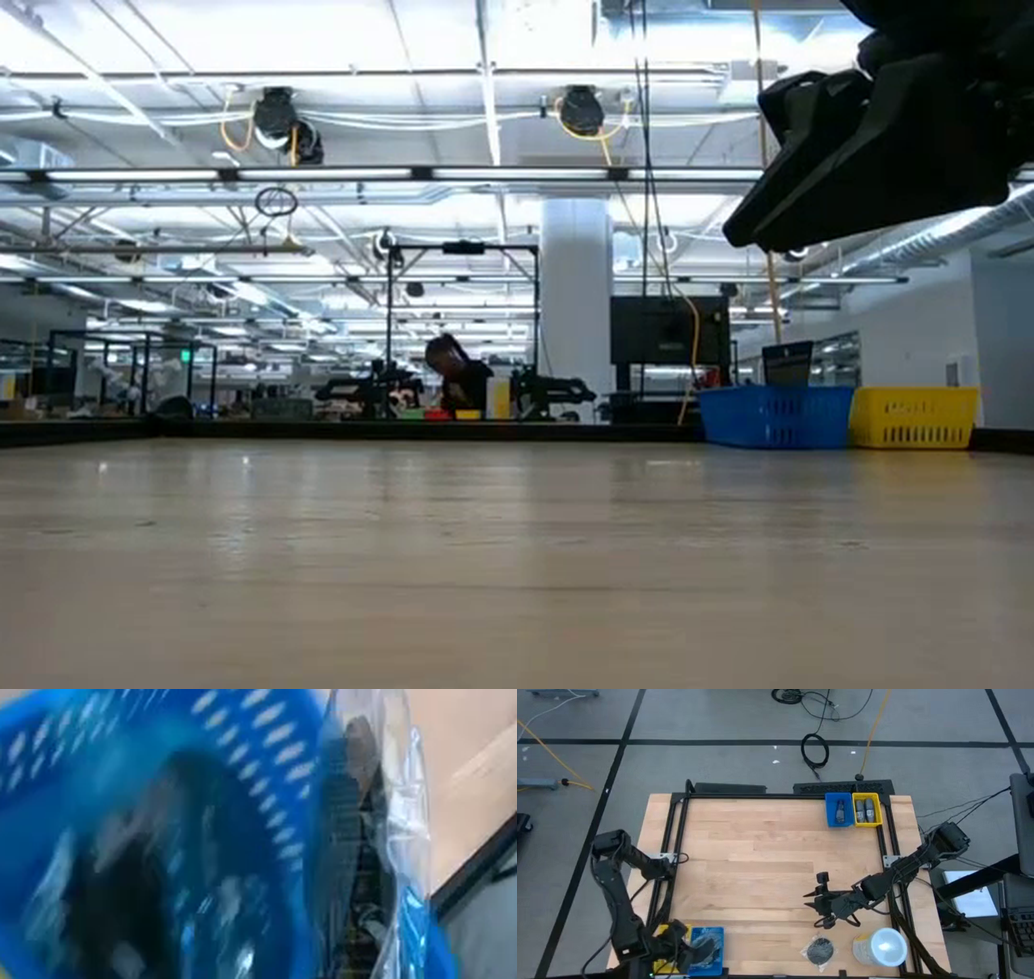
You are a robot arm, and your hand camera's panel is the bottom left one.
**Question:** the camera and the spot at pixel [287, 829] less than 10 cm apart?
Options: Yes | No
**Answer:** No

**Question:** What's the camera depth reading for the spot at pixel [49, 709]?
Options: 13.6 cm | 27.5 cm
**Answer:** 13.6 cm

**Question:** What depth does the camera see the spot at pixel [221, 736] at?
Options: 31.9 cm | 19.8 cm | 12.3 cm
**Answer:** 19.8 cm

**Question:** How far away from the viewer does the spot at pixel [64, 711] sit?
Options: 14.1 cm | 28.4 cm
**Answer:** 14.1 cm

**Question:** How far from the spot at pixel [234, 725] is the spot at pixel [64, 711]?
Options: 11.9 cm | 21.4 cm | 6.6 cm | 38.5 cm
**Answer:** 6.6 cm

**Question:** How far is the spot at pixel [245, 753] from where the picture was taken?
Options: 10.0 cm | 5.0 cm | 19.8 cm
**Answer:** 19.8 cm

**Question:** What's the z-distance of the spot at pixel [234, 725] from the camera?
Options: 19.5 cm | 70.5 cm | 37.1 cm
**Answer:** 19.5 cm

**Question:** So is the spot at pixel [234, 703] further from the camera than 10 cm, would you say?
Options: No | Yes
**Answer:** Yes

